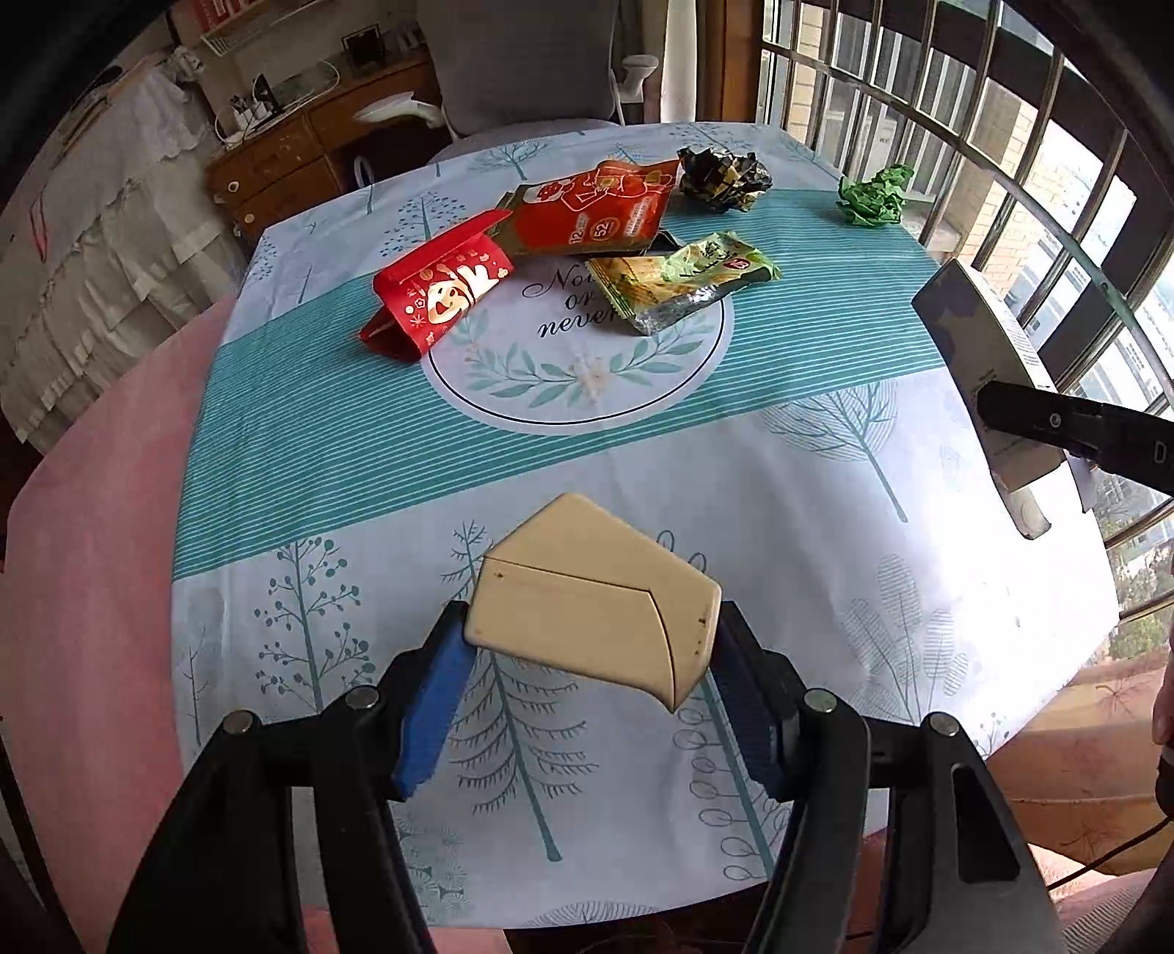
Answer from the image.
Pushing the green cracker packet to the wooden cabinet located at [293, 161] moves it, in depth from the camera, farther
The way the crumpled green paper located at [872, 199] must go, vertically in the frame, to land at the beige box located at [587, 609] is down.
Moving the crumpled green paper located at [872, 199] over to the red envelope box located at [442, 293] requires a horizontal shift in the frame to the left.
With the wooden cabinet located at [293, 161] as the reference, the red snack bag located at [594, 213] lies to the right in the picture.
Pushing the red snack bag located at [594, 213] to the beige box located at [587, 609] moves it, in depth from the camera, closer
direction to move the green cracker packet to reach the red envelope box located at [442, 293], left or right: left
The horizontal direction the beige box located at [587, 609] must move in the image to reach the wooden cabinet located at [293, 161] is left.
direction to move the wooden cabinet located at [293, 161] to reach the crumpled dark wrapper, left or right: right
